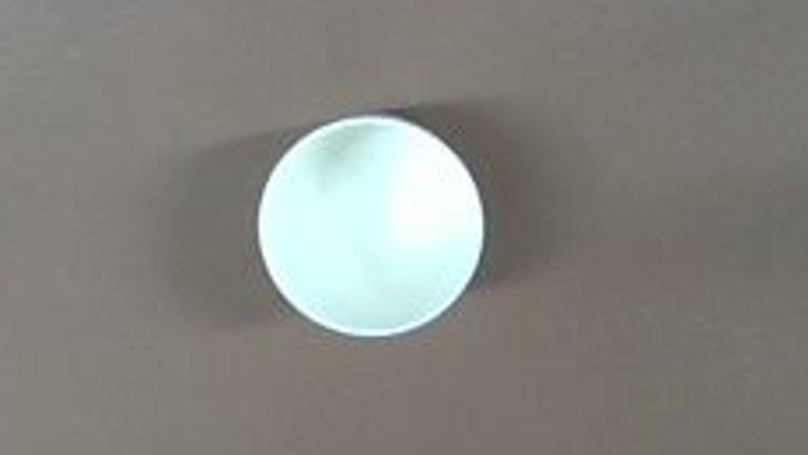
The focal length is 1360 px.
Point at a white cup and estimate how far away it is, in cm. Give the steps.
Location: (372, 208)
Edges: (260, 225), (484, 225)
Span in pixels = 484 - 260 = 224 px
Real span ≈ 8.2 cm
Distance = focal length · real span / span in pixels = 1360 · 8.2 / 224 = 49.8 cm
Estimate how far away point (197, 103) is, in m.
0.543
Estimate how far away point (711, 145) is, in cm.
53.7
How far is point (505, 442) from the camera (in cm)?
56.6
